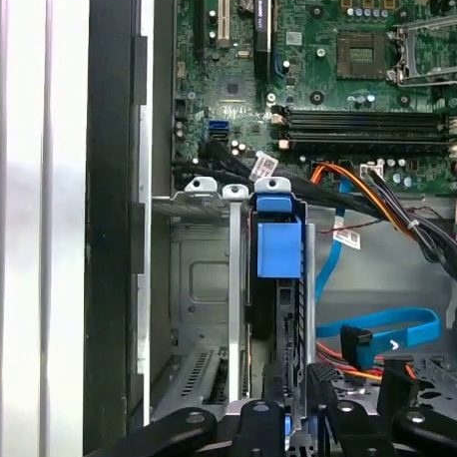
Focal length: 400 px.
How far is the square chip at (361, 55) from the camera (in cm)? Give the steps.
Actual size ≈ 4.0 cm
Endpoints: (337, 55), (384, 55)
Size in the image = 384 - 337 = 47 px
Distance from the camera = focal length × actual size / size in the image = 400 × 4.0 / 47 = 34.0 cm
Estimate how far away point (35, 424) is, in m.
0.33
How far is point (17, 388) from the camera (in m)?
0.33
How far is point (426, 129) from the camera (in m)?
0.33
